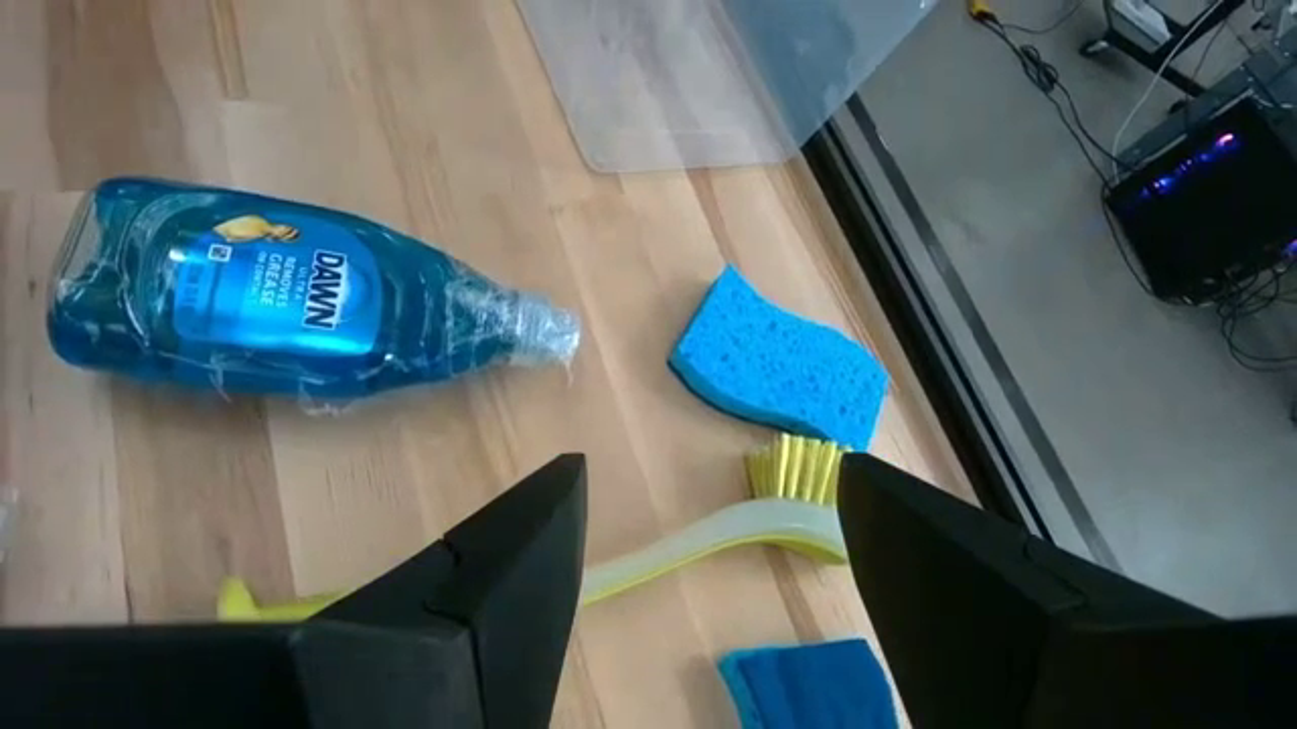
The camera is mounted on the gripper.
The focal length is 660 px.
The soap bottle at (266, 294) has a width of 71 millimeters.
Of the soap bottle at (266, 294) and the yellow-green dish brush at (679, 547), the one sitting further away is the yellow-green dish brush.
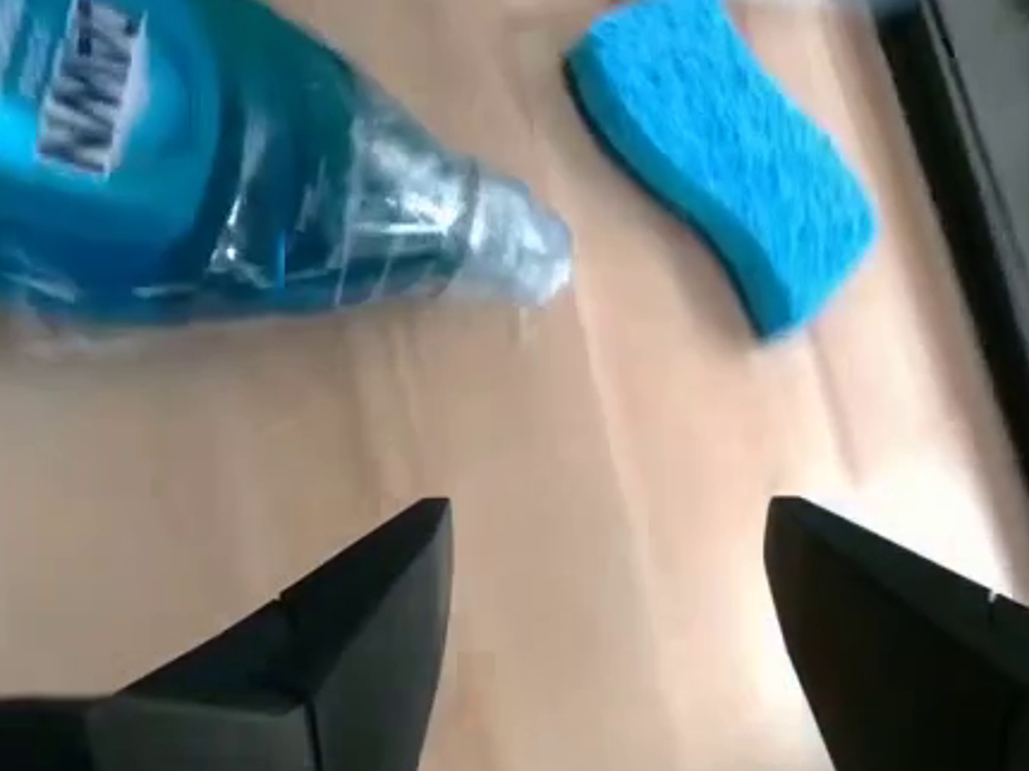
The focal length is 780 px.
Of the bottle at (82, 156) and the sponge at (728, 118), the one sitting further away is the sponge.
